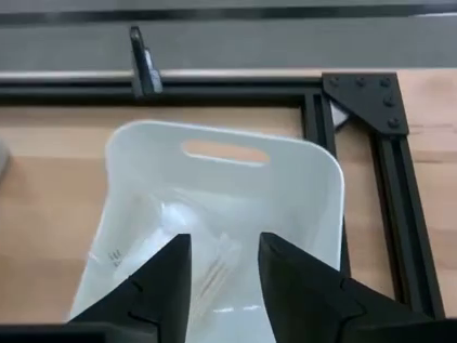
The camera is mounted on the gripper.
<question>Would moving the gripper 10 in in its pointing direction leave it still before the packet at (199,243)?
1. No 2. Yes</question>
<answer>1</answer>
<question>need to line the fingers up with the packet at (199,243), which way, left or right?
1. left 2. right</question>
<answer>1</answer>
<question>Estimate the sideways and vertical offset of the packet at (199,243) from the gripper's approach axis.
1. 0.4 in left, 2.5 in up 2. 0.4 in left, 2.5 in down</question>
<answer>2</answer>
